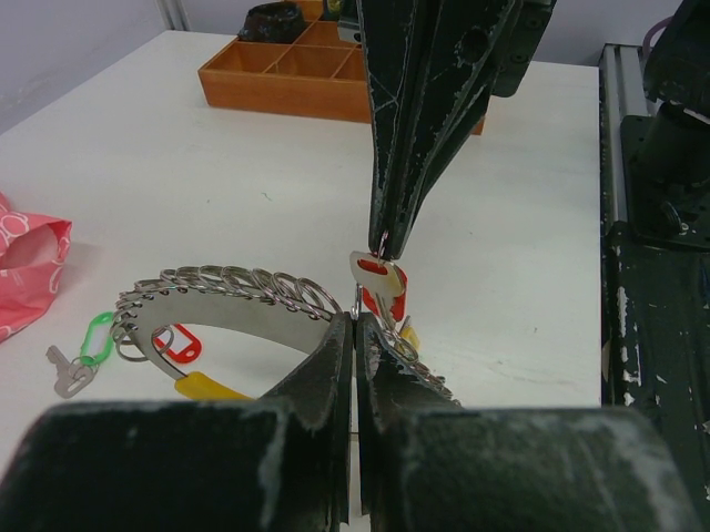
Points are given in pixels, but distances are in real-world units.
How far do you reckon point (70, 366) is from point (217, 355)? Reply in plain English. It comes to 107 mm.
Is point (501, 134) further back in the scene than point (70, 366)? Yes
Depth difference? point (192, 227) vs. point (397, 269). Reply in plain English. The gap is 229 mm.
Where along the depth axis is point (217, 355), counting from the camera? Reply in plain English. About 309 mm from the camera.
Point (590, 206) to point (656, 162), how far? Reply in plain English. About 65 mm apart.
